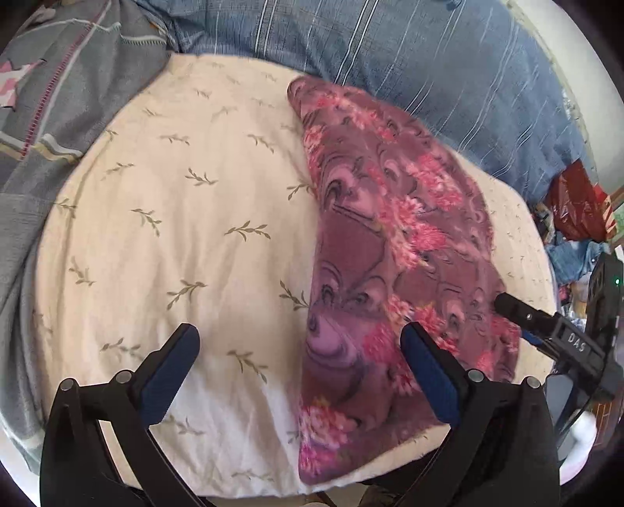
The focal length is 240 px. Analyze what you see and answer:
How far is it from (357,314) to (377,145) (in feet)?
0.46

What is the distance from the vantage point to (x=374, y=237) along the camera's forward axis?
111 millimetres

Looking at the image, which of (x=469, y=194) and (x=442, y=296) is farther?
(x=469, y=194)

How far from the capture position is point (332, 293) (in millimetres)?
101

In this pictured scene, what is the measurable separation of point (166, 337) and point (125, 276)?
40 mm

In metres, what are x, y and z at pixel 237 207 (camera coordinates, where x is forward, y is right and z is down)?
(0.142, -0.041, -0.031)

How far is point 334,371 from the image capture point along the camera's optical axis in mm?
91

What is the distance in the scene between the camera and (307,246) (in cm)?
14.7

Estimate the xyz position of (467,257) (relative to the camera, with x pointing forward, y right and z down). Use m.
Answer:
(0.156, 0.126, 0.001)

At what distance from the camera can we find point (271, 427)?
0.10 meters

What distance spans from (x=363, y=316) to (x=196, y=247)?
0.09 meters

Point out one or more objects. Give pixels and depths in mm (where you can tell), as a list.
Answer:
- cream leaf-print cushion (187, 233): 125 mm
- folded purple floral cloth (390, 273)

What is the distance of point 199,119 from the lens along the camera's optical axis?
6.46 inches

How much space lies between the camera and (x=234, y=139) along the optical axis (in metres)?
0.17

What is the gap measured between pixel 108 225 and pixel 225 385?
0.369 feet

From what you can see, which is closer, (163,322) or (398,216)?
(163,322)

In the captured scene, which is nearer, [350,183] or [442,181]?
[350,183]

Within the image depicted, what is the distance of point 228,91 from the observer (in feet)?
0.64
